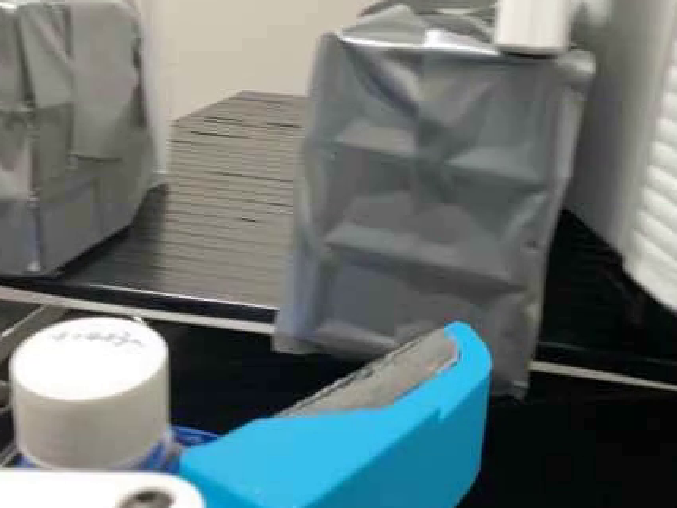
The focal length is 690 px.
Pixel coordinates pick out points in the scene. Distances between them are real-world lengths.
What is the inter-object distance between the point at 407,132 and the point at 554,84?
0.046 m

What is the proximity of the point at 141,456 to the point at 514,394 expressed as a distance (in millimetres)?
131

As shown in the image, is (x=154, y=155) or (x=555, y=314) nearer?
(x=555, y=314)

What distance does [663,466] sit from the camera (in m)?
0.414

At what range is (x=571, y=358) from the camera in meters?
0.269

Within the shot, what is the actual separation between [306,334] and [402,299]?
4.0 centimetres

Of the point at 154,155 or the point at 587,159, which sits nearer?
the point at 587,159

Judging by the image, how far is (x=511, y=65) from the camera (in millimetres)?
204

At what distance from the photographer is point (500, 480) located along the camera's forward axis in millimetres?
400

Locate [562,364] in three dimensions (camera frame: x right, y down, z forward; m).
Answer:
(0.089, 0.044, 0.271)

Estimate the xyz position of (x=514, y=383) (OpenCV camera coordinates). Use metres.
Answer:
(0.064, 0.047, 0.246)

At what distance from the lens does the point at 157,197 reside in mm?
424

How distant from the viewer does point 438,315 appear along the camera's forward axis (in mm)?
243

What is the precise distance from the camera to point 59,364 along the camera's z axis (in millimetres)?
190

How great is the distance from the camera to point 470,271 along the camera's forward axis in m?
0.233

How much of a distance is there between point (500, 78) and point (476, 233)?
51mm

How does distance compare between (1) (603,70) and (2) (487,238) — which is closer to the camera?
(2) (487,238)
